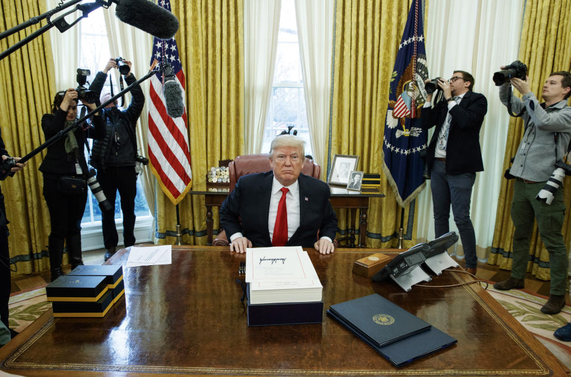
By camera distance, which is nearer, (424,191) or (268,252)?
(268,252)

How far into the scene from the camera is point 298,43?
352cm

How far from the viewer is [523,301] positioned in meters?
2.59

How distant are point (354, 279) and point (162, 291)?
706 millimetres

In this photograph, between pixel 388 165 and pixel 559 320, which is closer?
pixel 559 320

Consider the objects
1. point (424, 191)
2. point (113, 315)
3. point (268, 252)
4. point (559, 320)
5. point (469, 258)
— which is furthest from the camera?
point (424, 191)

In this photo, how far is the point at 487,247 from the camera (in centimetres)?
349

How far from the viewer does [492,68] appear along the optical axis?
10.7 feet

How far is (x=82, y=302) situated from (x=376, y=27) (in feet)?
10.3

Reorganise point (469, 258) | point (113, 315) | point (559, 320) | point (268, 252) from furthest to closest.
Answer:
point (469, 258), point (559, 320), point (268, 252), point (113, 315)

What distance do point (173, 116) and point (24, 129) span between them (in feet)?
7.09

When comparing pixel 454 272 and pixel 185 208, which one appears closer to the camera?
pixel 454 272

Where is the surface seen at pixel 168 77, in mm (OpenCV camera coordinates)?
(-466, -445, 1430)

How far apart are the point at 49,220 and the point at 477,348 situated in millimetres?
3307

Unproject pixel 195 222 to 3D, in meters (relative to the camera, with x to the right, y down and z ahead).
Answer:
(-0.91, 0.34, 3.60)

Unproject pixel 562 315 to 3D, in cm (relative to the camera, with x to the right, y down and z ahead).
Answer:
(187, 86, 242)

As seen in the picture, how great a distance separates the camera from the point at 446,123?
283 cm

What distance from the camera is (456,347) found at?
38.2 inches

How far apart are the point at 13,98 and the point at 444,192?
356 cm

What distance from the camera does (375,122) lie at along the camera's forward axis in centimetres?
340

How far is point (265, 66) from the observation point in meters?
3.45

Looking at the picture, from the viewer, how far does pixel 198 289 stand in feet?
4.17

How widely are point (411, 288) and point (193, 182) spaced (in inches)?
103
